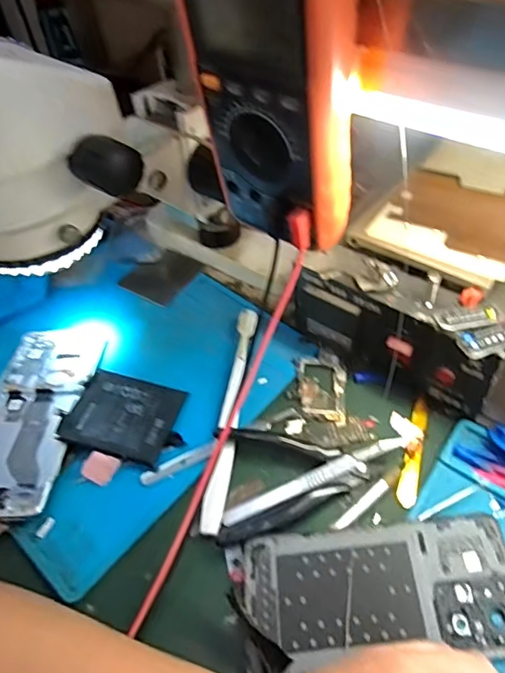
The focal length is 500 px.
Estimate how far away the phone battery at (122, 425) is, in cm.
38.2
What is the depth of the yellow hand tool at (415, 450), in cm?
36.3
